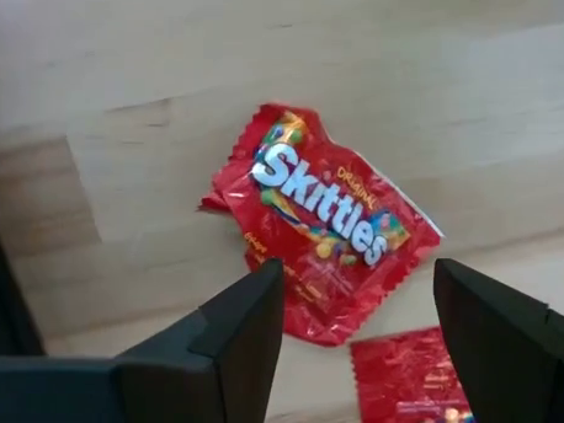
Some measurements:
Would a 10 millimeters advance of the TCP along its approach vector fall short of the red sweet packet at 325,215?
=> yes
